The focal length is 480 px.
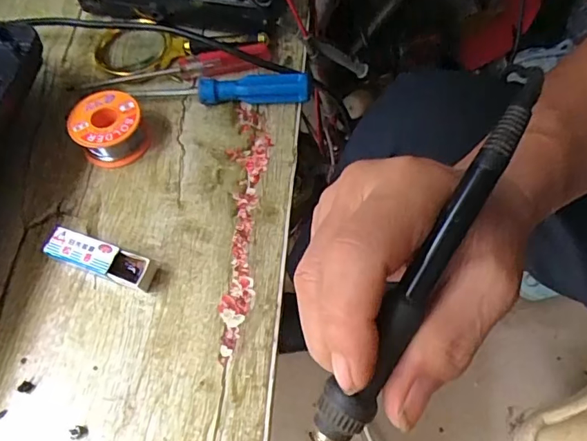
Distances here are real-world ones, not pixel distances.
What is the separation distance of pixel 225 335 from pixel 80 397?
95 mm

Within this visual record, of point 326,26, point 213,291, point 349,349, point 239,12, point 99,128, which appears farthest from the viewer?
point 326,26

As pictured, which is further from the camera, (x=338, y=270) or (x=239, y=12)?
(x=239, y=12)

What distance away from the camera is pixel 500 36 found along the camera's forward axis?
2.788ft

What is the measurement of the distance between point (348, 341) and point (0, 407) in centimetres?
25.0

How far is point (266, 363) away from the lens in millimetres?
303

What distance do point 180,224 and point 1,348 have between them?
14.1 centimetres

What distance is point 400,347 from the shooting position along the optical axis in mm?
180

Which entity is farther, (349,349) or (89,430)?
(89,430)

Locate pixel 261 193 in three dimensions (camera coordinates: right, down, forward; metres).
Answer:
(-0.024, -0.021, 0.364)

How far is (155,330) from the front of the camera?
1.038 ft

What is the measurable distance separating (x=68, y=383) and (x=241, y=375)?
108mm

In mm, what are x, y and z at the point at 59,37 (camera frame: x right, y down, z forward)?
(-222, -174, 459)

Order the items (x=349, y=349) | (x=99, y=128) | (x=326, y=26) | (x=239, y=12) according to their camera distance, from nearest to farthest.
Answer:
(x=349, y=349)
(x=99, y=128)
(x=239, y=12)
(x=326, y=26)

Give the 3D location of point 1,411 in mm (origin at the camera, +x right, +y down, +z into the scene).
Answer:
(-179, 117, 296)

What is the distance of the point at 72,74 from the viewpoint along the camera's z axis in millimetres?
433

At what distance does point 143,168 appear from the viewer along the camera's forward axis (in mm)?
380

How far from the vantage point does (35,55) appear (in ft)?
1.190

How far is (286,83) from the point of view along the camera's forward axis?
1.276 feet

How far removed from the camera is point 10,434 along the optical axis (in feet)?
0.947

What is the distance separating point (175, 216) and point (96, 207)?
0.201 ft

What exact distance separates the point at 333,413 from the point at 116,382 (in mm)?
181
